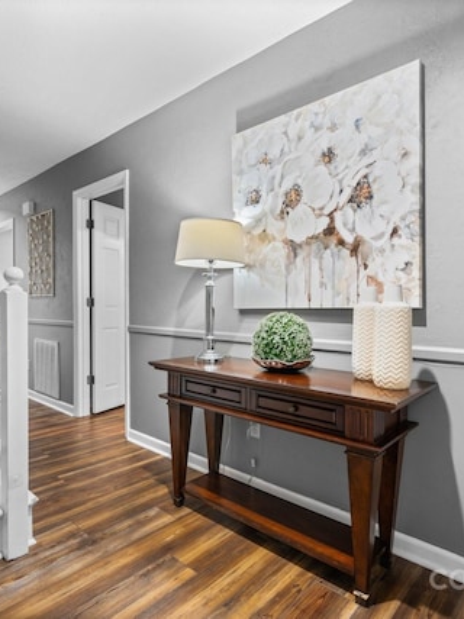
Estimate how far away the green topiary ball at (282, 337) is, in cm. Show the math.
Edge pixels: (251, 339), (313, 339)
Actual size ≈ 25.8 cm
Size in the image = 313 − 251 = 62 px
Focal length ≈ 420 px
Depth = focal length × actual size / size in the image = 420 × 25.8 / 62 = 174.8 cm
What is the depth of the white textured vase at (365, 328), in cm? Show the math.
Edge pixels: (367, 286), (360, 380)
Actual size ≈ 36.2 cm
Size in the image = √((367 − 360)² + (380 − 286)²) = 94 px
Depth = focal length × actual size / size in the image = 420 × 36.2 / 94 = 161.7 cm
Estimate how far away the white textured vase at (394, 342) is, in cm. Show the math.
Edge pixels: (392, 282), (391, 390)
Actual size ≈ 38.0 cm
Size in the image = √((392 − 391)² + (390 − 282)²) = 108 px
Depth = focal length × actual size / size in the image = 420 × 38.0 / 108 = 147.8 cm
